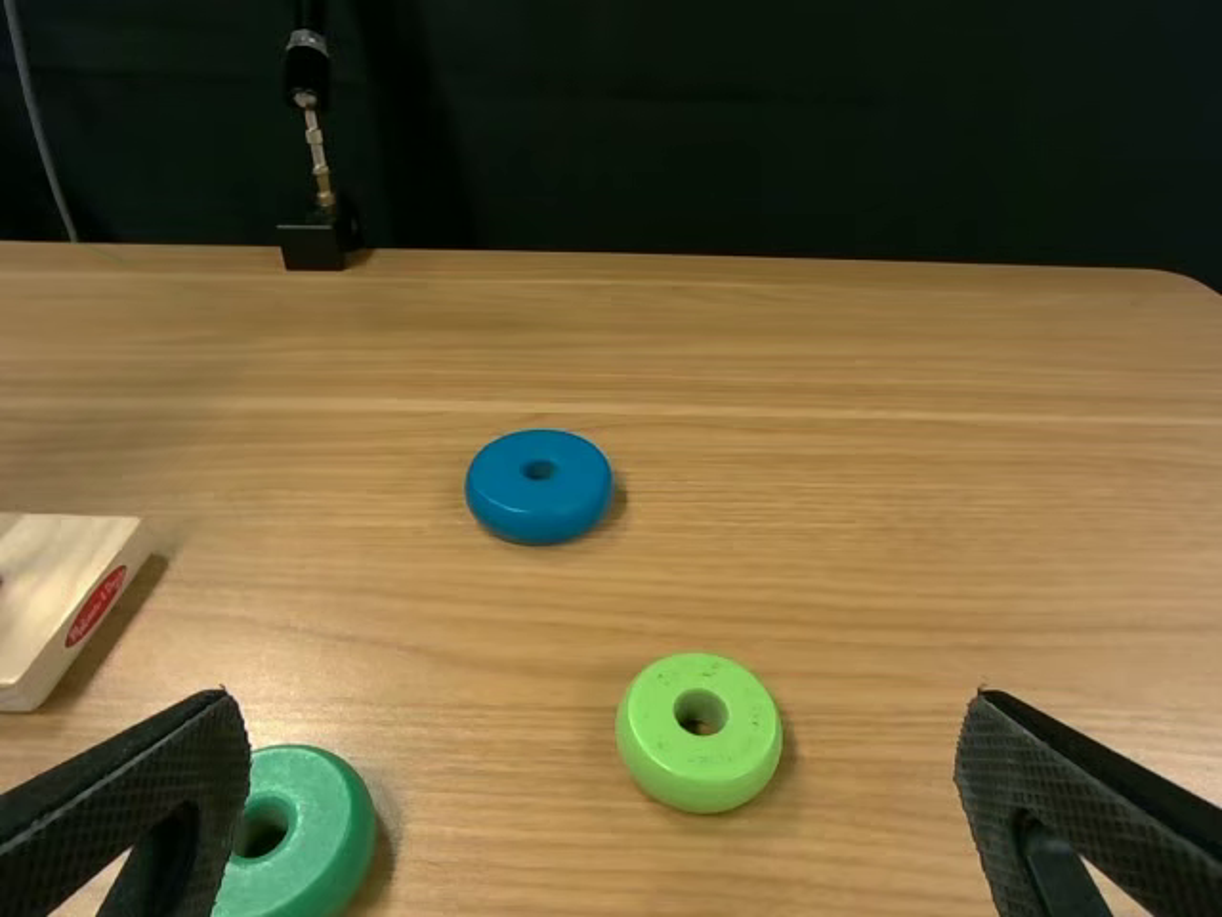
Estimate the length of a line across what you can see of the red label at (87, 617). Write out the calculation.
True size ≈ 3.7 cm
Endpoints: (66, 646), (125, 567)
Apparent size = √((125 − 66)² + (646 − 567)²) = 99 px
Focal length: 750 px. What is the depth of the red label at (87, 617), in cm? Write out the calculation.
Distance from the camera = focal length × true size ÷ apparent size = 750 × 3.7 ÷ 99 = 28.0 cm
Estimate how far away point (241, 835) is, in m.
0.207
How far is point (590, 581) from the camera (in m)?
0.312
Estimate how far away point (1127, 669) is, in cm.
28.0
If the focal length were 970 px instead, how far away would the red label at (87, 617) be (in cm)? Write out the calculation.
Distance from the camera = focal length × true size ÷ apparent size = 970 × 3.7 ÷ 99 = 36.3 cm
